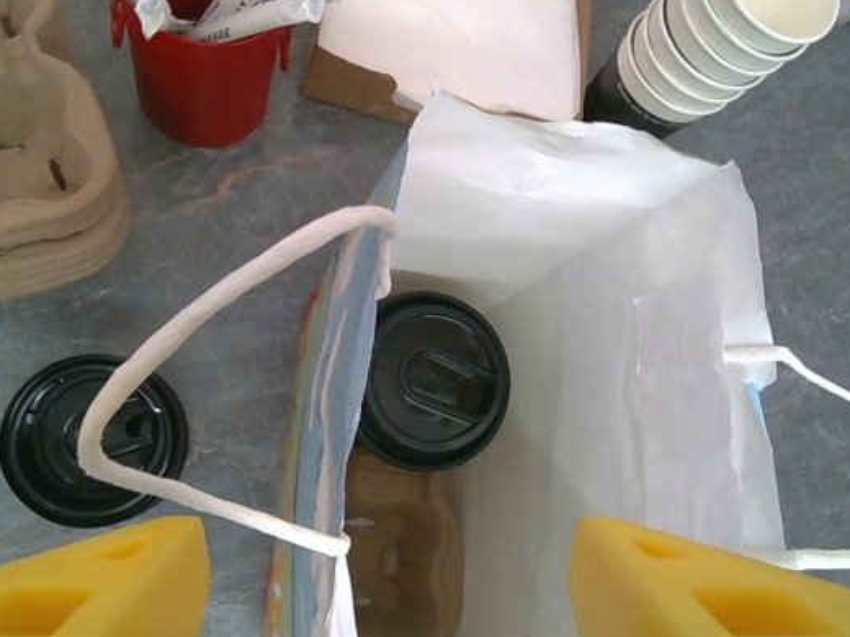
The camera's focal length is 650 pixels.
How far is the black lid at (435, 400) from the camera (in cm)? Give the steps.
Physical size ≈ 8.5 cm
Opposite edges: (424, 469), (452, 298)
Apparent size = sqrt((452 - 424)^2 + (469 - 298)^2) = 173 px
Depth = focal length * physical size / apparent size = 650 * 8.5 / 173 = 31.9 cm
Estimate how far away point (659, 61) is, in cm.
42.2
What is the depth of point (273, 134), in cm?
47.2
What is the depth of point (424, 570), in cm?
38.7
